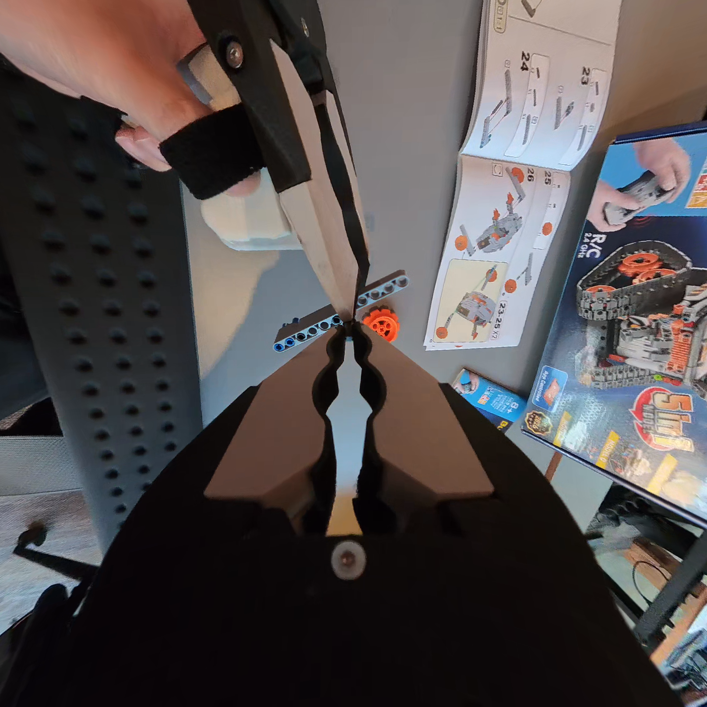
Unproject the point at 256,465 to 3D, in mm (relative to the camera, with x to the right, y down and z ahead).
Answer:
(-23, 27, 70)

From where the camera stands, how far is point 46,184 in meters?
0.184

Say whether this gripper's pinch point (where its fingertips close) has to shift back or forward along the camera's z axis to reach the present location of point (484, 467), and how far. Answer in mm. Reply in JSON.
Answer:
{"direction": "back", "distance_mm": 84}

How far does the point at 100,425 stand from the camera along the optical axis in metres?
0.246

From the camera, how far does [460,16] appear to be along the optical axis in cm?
22.3

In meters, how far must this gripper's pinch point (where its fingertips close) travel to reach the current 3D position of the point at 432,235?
0.180

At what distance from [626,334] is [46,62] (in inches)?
16.41

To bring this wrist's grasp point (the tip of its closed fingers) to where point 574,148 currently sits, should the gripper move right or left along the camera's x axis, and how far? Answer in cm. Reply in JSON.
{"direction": "right", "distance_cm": 20.2}

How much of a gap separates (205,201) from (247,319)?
148 millimetres

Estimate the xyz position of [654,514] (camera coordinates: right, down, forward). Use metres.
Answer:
(1.670, 0.895, 1.644)

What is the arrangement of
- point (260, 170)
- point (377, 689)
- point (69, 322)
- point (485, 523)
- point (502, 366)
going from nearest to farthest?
point (377, 689) < point (485, 523) < point (260, 170) < point (69, 322) < point (502, 366)

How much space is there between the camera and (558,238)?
0.320 metres

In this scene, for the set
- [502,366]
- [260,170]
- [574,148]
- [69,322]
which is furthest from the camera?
[502,366]

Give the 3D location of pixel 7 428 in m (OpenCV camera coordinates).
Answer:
(-0.427, 0.092, 0.365)

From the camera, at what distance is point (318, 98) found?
0.448 feet

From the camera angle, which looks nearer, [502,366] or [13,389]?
[13,389]

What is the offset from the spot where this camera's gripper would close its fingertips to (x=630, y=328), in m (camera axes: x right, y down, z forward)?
(0.264, -0.010, 0.128)

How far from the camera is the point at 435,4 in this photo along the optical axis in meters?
0.216

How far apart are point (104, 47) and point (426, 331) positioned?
286mm

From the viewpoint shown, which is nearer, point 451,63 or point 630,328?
point 451,63

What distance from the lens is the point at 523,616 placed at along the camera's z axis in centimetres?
4.4

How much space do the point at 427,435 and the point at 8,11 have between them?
17.6cm

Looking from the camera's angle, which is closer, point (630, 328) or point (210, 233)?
point (210, 233)

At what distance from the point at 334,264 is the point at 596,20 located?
13.00 inches

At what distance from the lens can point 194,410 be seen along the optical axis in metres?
0.274

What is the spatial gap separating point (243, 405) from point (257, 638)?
0.055 meters

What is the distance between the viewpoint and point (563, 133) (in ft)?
0.848
